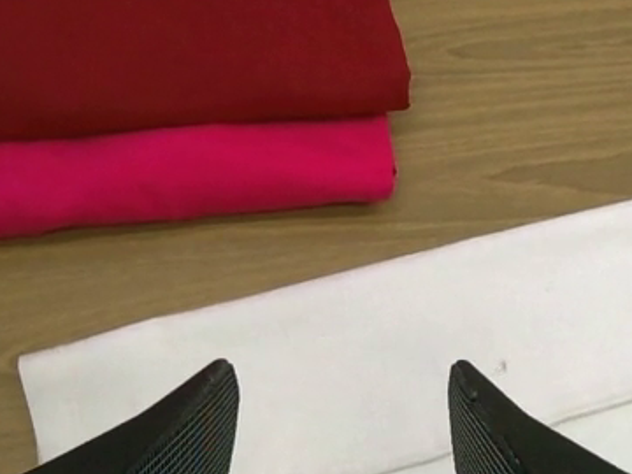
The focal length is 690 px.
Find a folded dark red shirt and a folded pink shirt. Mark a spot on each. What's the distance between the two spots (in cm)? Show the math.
Folded dark red shirt: at (118, 2), depth ≈ 36.2 cm
Folded pink shirt: at (137, 178), depth ≈ 34.8 cm
Difference in the image plane ≈ 9.7 cm
Depth difference = 36.2 − 34.8 = 1.4 cm
Total distance = √(difference in the image plane² + depth difference²) = √(9.7² + 1.4²) = 9.8 cm
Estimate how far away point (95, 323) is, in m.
0.35
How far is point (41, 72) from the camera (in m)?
0.34
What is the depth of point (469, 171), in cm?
39.5
